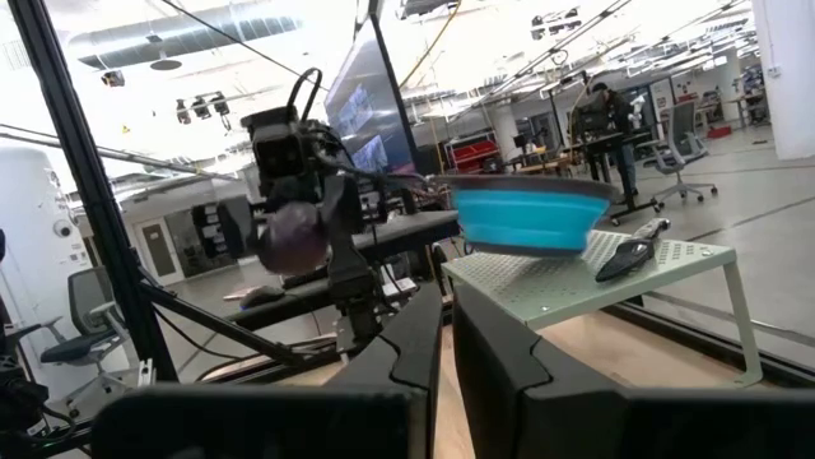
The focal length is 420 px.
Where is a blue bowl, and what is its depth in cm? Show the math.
Position in the image: (527, 216)
Edges: (524, 176), (524, 254)
Size in the image = 254 - 176 = 78 px
True size ≈ 8.2 cm
Depth = focal length × true size / size in the image = 420 × 8.2 / 78 = 44.2 cm
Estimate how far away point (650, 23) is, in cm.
446.8
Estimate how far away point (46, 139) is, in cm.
345.5
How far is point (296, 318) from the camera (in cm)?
112.4
